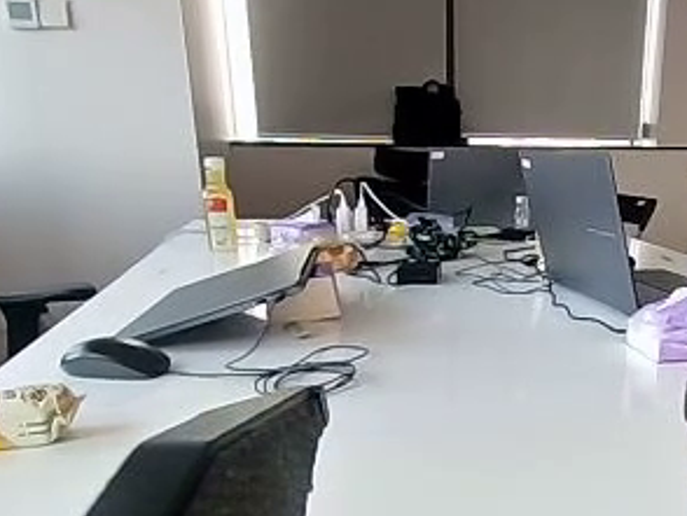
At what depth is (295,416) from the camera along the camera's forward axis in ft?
0.305

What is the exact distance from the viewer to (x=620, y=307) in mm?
962

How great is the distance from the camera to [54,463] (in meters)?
0.574

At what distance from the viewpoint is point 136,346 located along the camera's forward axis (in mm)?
797

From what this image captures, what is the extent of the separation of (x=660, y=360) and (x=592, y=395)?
150mm

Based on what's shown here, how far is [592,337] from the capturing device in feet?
2.859

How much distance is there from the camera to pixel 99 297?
3.822 feet

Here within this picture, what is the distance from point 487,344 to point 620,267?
0.240m

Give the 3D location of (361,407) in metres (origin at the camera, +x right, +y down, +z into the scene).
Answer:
(0.016, 0.140, 0.661)

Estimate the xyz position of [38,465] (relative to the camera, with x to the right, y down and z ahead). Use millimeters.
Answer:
(-224, 158, 570)

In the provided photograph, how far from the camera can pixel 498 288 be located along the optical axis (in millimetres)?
1185

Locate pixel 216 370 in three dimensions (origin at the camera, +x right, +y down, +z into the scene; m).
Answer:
(-0.134, 0.122, 0.792)

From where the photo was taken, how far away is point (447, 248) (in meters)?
1.480

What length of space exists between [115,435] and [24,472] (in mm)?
76

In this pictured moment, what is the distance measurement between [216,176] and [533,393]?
1.085 metres

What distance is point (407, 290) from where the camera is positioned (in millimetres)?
1184
